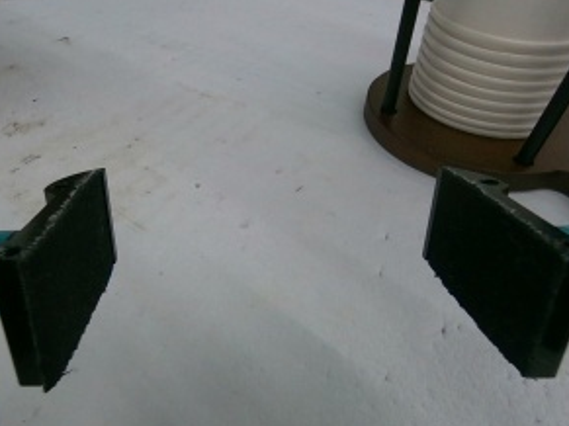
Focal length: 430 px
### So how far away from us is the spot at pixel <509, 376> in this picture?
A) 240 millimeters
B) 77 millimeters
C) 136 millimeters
C

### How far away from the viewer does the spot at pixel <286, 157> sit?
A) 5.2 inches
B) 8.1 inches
B

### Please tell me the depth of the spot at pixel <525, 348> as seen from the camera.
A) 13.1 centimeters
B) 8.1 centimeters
B

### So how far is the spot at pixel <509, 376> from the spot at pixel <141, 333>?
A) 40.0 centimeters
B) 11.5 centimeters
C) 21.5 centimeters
B

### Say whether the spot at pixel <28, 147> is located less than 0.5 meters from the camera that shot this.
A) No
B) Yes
B

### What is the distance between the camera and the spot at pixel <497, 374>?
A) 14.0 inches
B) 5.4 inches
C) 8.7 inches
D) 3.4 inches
B

